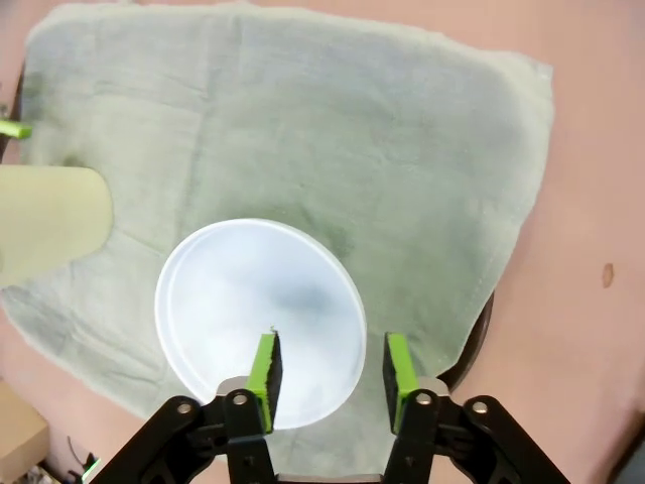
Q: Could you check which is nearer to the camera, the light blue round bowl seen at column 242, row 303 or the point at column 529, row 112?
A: the point at column 529, row 112
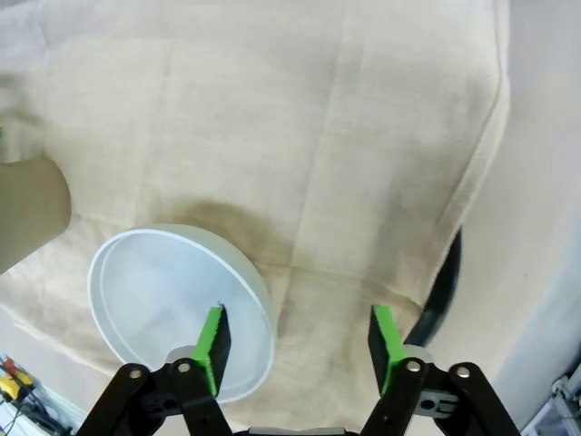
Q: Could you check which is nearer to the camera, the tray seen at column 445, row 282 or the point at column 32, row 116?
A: the tray seen at column 445, row 282
